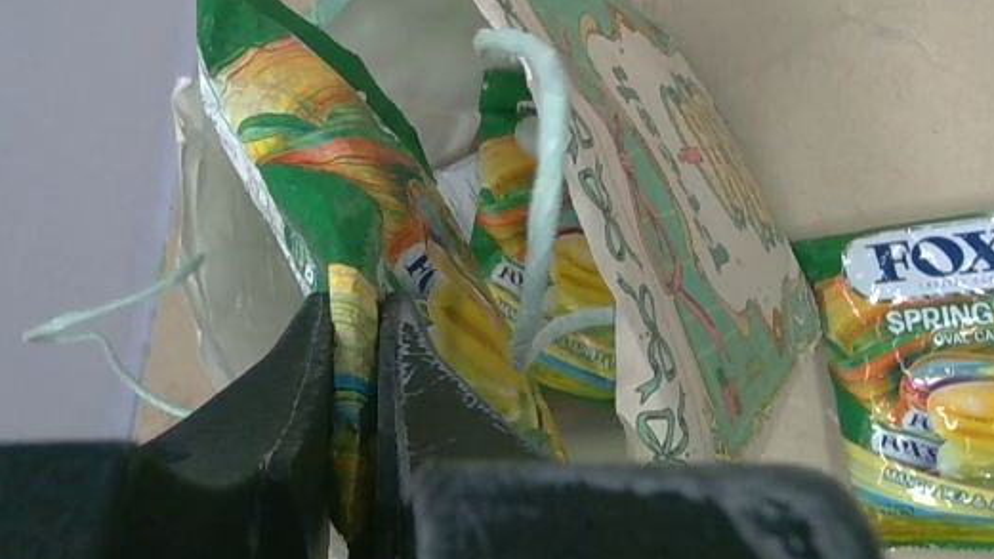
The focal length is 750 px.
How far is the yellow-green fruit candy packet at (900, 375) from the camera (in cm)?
35.5
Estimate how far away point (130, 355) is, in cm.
57.6
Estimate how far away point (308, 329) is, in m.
0.121
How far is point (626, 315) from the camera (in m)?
0.185
